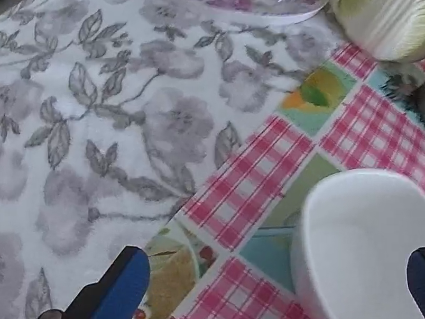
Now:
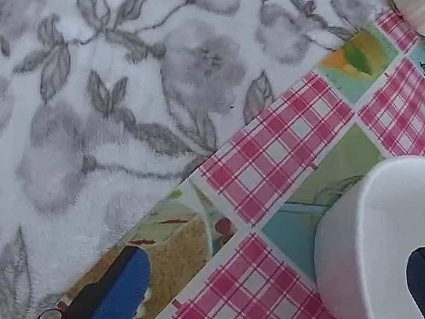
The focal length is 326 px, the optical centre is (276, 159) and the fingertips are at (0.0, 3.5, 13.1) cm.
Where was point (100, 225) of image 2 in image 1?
[105, 260]
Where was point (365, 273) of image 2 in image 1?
[319, 283]
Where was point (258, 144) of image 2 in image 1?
[229, 183]
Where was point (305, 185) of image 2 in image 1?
[275, 212]
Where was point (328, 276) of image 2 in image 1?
[302, 288]
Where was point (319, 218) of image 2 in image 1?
[291, 239]
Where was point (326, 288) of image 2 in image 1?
[303, 298]
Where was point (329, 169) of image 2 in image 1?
[296, 195]
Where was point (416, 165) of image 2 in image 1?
[357, 178]
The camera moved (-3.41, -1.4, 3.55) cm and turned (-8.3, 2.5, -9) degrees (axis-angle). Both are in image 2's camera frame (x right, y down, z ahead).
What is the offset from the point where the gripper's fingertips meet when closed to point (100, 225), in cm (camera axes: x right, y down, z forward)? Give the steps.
Same point in image 1: (105, 260)
Lens distortion: too large to triangulate
Depth: about 15.5 cm
Right of the camera: about -9.5 cm
Down from the camera: about 3.5 cm
Offset = (right, down, depth) - fingertips = (-9.5, 3.5, 15.5) - (0.0, 3.5, 13.1) = (-9.5, 0.0, 2.4) cm
Between the fingers? no
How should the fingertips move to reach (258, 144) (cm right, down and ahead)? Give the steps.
Same point in image 1: (229, 183)
Lens distortion: small
With the camera's turn undone = (229, 183) rotated by (8.3, -2.5, 9) degrees = (215, 127)
Parallax in x = 215 - 258 = -43 px
Pixels from centre = 215 - 276 = -61 px
Depth = (focal length * move right - pixels from centre * move ahead) / parallax = (326 * (-3.41) - (-61) * 3.55) / (-43) = (-1111.66 - (-216.55)) / (-43) = -895.11 / (-43) = 20.8 cm
Right of the camera = (x - centre x) * depth / focal length = (258 - 276) * 20.8 / 326 = -1.1 cm
Down from the camera = (y - centre y) * depth / focal length = (144 - 159) * 20.8 / 326 = -1.0 cm
Offset = (right, down, depth) - fingertips = (-1.1, -1.0, 20.8) - (0.0, 3.5, 13.1) = (-1.1, -4.5, 7.7) cm
Between the fingers? no
